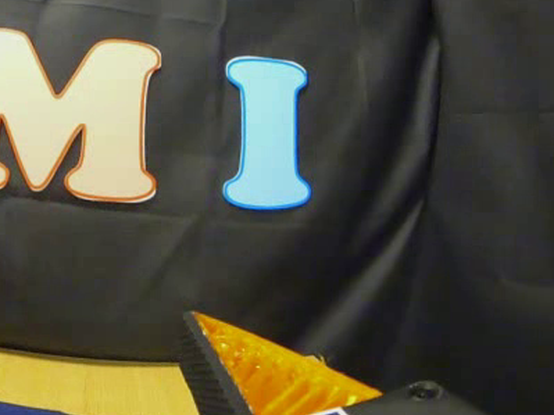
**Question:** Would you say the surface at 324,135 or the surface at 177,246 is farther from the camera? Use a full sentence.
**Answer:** Between the surface at 324,135 and the surface at 177,246, the one lying at greater depth is the surface at 324,135.

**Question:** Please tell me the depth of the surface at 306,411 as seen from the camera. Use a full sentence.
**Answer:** The range from the camera to the surface at 306,411 is 105 millimetres.

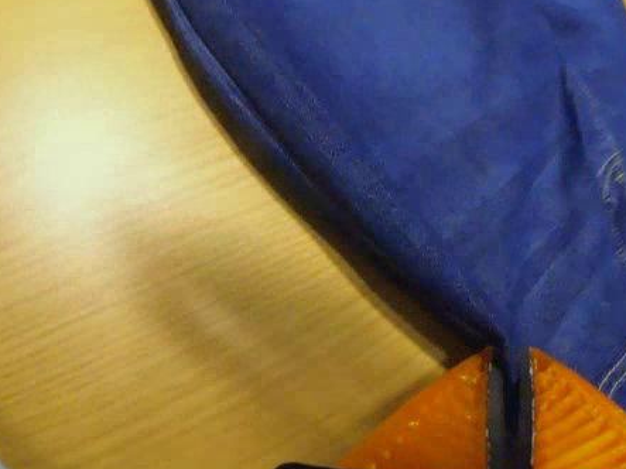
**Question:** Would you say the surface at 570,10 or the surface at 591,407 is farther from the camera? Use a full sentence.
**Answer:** Between the surface at 570,10 and the surface at 591,407, the one lying at greater depth is the surface at 570,10.

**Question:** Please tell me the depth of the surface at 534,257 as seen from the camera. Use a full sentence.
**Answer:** The range from the camera to the surface at 534,257 is 188 millimetres.

